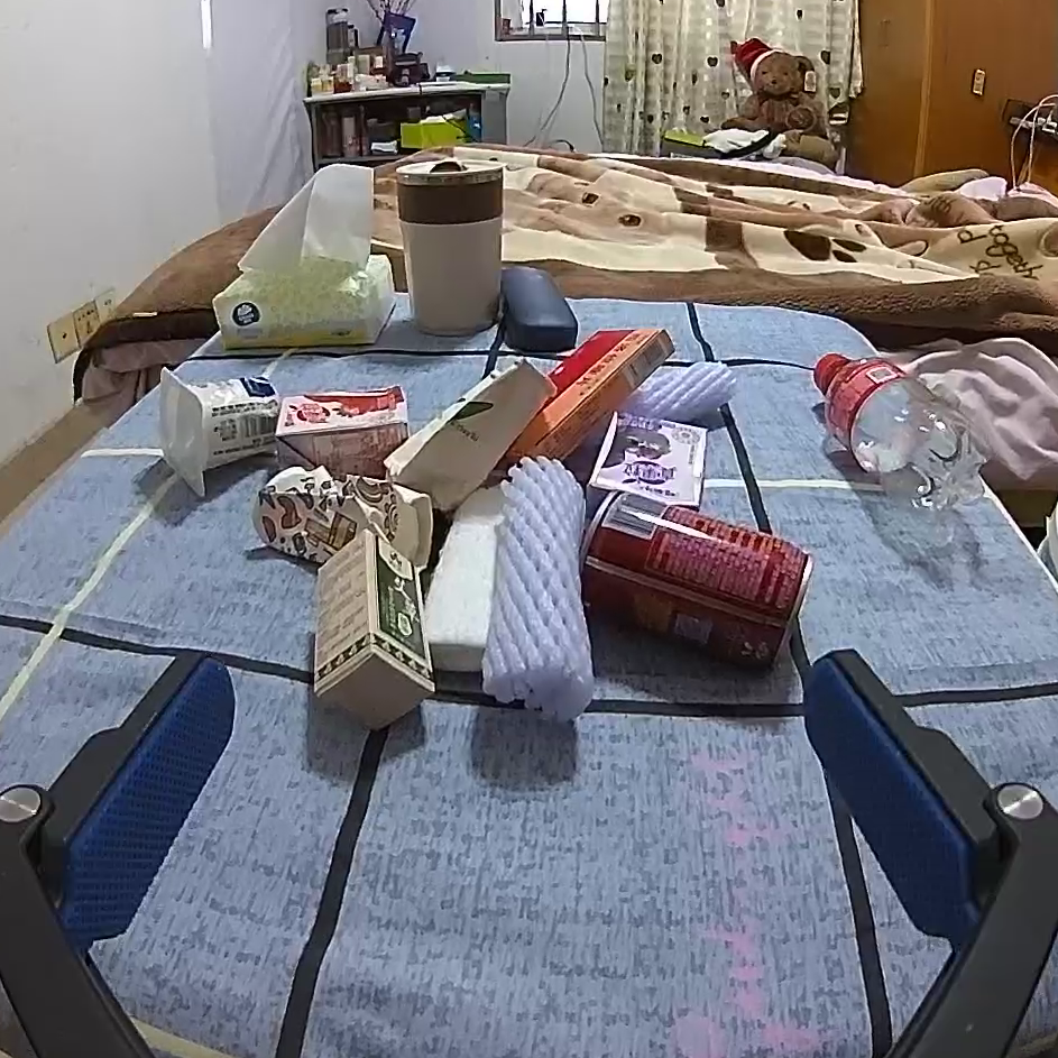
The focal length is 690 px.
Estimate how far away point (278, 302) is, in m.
0.504
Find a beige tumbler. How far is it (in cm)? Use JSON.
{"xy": [451, 203], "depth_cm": 48.8}
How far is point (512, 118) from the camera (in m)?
2.582
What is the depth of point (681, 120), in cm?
244.9
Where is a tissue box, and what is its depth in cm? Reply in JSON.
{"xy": [314, 304], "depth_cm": 50.3}
